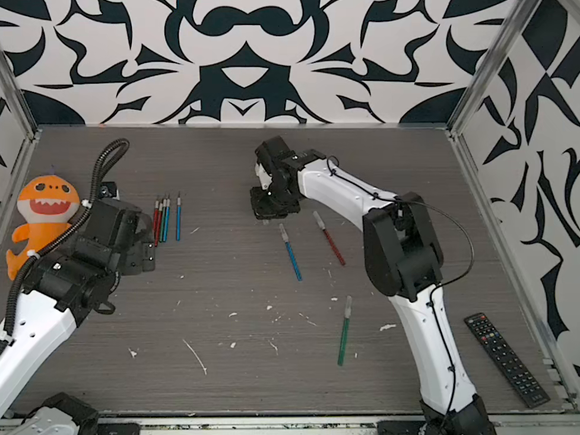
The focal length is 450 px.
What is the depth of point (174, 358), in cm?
85.4
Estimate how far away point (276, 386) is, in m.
0.827
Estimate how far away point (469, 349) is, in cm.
88.0
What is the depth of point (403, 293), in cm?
62.7
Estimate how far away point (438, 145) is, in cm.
122.8
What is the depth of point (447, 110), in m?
1.243
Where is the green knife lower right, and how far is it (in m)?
(348, 311), 0.902 m
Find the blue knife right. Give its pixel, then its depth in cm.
(294, 262), 98.6 cm
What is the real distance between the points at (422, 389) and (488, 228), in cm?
54.2
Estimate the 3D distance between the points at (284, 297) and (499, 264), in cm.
48.0
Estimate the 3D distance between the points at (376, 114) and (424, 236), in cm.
68.8
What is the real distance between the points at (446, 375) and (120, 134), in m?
0.929
